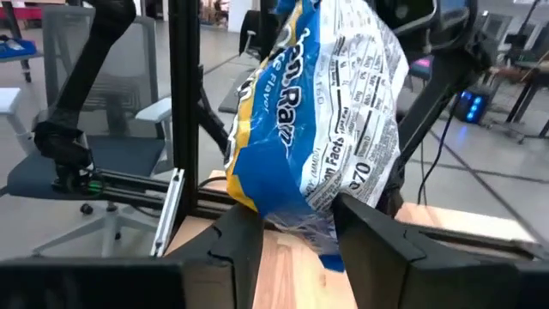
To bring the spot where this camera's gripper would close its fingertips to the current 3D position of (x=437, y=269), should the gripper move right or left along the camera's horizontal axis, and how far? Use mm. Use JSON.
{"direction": "right", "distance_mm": 19}

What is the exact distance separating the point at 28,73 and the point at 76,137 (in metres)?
3.583

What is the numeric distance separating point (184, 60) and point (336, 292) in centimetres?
43.5

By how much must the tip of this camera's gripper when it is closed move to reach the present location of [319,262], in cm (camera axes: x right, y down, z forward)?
(6.9, 17.1, 38.9)

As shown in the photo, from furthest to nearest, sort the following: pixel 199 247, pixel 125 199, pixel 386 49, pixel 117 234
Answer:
pixel 117 234 → pixel 125 199 → pixel 386 49 → pixel 199 247

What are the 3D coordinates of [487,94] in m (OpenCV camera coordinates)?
(3.356, -0.968, 4.359)

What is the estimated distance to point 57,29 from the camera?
1.137m

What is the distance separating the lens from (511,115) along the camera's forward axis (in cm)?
438.3

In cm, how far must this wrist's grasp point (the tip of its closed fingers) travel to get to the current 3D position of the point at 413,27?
18.5

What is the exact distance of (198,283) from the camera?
4.0 cm

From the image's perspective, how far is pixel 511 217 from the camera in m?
2.330

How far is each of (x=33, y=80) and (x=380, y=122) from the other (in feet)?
13.317

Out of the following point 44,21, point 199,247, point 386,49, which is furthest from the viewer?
point 44,21

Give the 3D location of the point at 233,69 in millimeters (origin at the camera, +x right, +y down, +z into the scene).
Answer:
(-669, -1408, 4507)

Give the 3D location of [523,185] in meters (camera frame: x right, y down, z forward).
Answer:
(2.582, 0.308, 2.868)

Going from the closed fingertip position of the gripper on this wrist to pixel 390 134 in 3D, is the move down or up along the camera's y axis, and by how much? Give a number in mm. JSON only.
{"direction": "up", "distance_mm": 27}

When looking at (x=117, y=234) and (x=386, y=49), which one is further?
(x=117, y=234)

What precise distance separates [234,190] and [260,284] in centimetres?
39.8

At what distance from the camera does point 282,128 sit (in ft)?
0.312

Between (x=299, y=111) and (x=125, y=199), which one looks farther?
(x=125, y=199)

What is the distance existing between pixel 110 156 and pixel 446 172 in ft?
9.948

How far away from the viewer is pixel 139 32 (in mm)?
1252

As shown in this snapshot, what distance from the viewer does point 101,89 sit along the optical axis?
4.386 feet

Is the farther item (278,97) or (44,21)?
(44,21)

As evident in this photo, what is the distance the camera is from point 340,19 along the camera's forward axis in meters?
0.103

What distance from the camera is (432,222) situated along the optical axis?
0.635 m

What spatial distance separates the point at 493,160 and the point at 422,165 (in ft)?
4.084
